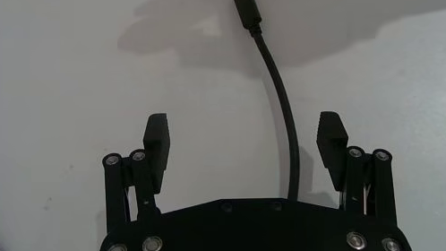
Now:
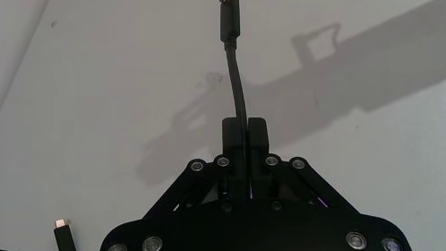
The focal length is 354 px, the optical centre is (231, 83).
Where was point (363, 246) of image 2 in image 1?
on the gripper
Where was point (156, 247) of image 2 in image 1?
on the gripper
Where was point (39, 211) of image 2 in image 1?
out of view
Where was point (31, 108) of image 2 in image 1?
out of view
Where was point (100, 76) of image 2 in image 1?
out of view
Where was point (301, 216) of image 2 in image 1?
on the gripper
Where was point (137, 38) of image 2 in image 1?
out of view
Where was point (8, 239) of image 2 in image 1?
out of view
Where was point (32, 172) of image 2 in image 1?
out of view
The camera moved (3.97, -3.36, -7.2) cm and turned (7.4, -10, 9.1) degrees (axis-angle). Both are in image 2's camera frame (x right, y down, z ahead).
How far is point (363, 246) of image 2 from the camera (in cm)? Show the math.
In image 1: it moves with the camera, so can't triangulate
Estimated depth ≈ 9.8 cm
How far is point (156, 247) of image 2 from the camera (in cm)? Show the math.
In image 1: it moves with the camera, so can't triangulate
Estimated depth ≈ 9.9 cm
